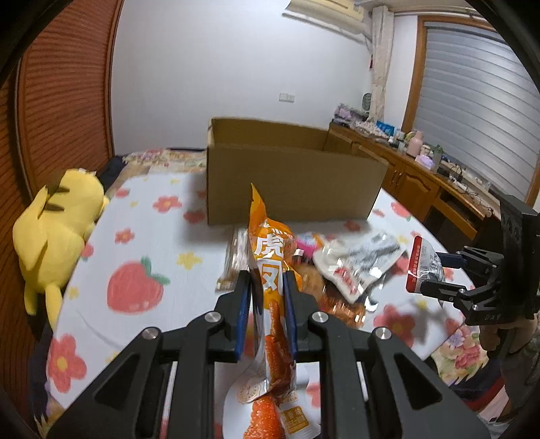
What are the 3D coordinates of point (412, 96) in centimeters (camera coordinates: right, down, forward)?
(139.6, -123.0, 134.6)

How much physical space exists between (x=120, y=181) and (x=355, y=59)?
2.578 metres

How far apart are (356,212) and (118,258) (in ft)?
1.286

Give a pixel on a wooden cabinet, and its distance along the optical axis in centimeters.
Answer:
(422,181), 114.7 centimeters

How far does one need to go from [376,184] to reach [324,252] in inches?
7.41

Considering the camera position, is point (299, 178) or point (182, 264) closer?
point (182, 264)

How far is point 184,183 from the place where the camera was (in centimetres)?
39.5

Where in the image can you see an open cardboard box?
(290,181)

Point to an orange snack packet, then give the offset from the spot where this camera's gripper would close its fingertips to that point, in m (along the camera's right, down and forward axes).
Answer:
[270, 269], offset (0.002, -0.011, -0.026)

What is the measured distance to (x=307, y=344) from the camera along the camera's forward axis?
0.209 ft

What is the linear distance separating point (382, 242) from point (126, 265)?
0.353m

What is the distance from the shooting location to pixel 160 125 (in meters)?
1.693

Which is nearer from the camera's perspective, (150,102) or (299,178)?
(299,178)

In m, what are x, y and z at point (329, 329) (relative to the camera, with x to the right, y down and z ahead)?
(0.022, 0.038, 0.066)

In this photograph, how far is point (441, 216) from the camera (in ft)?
3.726

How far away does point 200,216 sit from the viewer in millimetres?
316

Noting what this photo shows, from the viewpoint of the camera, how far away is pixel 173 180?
1.310 ft

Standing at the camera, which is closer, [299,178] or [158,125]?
[299,178]

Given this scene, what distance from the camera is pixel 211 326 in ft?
0.222

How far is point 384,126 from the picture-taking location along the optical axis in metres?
1.702

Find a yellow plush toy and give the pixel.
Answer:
(54, 237)
